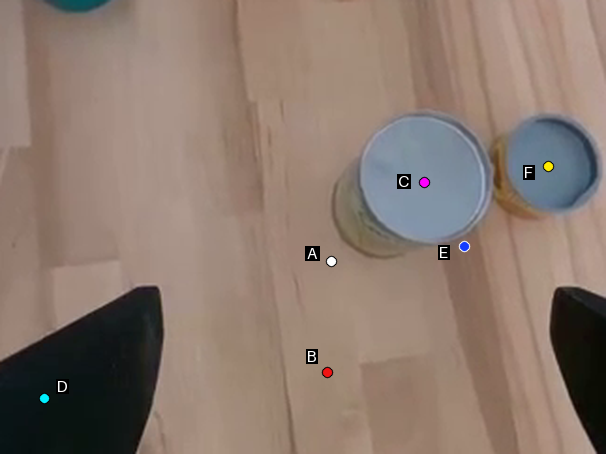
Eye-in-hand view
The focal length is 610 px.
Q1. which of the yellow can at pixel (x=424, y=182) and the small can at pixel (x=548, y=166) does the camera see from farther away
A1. the small can

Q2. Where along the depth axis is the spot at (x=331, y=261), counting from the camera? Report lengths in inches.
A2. 15.5in

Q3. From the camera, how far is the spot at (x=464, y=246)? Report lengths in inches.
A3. 15.9in

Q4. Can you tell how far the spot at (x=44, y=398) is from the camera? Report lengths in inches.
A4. 2.7in

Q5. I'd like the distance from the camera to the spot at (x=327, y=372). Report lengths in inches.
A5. 15.1in

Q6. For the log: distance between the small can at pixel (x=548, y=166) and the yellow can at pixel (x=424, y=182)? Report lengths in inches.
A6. 5.0in

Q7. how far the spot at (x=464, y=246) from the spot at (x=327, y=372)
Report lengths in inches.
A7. 4.8in

